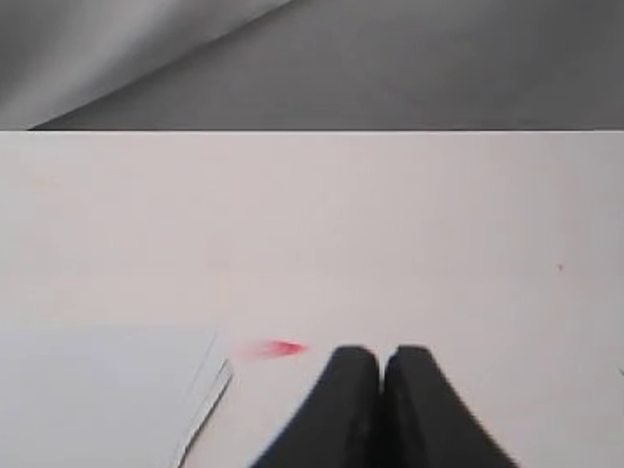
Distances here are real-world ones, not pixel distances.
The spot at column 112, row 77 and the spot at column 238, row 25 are seventeen centimetres apart.
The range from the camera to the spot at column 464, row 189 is fifty-nine centimetres.
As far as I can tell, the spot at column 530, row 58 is eighty-eight centimetres from the camera.
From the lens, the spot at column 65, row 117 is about one hundred four centimetres away.
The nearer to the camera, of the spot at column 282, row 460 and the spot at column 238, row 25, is the spot at column 282, row 460.
